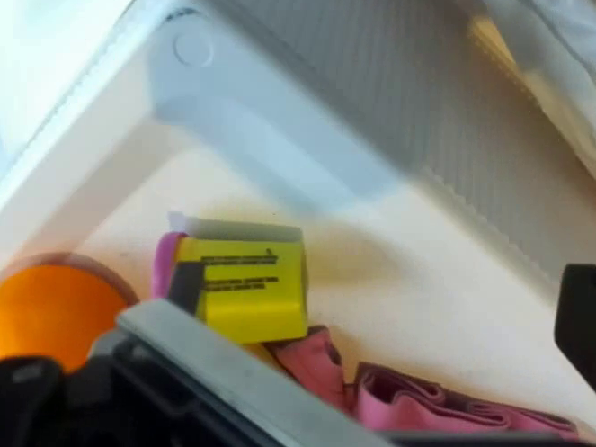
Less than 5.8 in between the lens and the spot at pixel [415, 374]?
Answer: No.
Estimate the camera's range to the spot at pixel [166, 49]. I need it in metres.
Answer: Maybe 0.215 m.
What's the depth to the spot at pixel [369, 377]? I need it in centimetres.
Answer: 31.3 cm.
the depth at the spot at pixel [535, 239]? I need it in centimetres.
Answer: Roughly 27.0 cm.
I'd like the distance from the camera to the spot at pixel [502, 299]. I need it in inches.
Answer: 10.5 in.
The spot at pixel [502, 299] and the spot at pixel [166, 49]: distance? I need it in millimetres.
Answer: 161 mm
